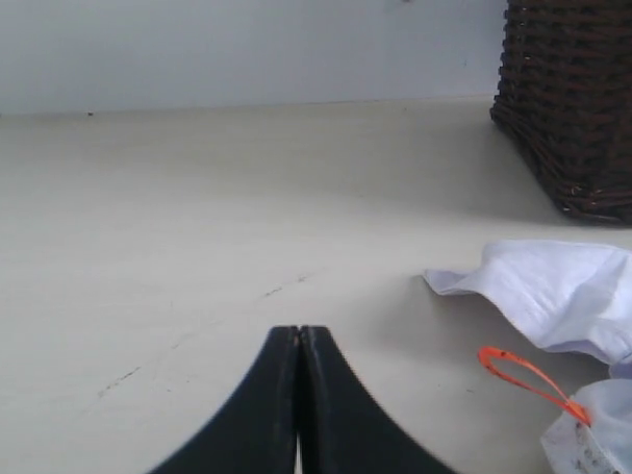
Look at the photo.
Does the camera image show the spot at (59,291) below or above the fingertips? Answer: The spot at (59,291) appears above the fingertips in the camera image.
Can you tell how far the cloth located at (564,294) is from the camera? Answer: Maybe 0.317 meters.
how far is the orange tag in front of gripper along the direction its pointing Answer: About 0.170 meters, forward only.
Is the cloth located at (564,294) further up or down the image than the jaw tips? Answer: In the image, the cloth located at (564,294) appears further up.
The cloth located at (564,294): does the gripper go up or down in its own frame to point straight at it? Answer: The gripper should go down.
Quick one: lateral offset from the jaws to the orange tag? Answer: Around 0.114 meters right.
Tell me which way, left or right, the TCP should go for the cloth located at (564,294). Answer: The cloth located at (564,294)? right.
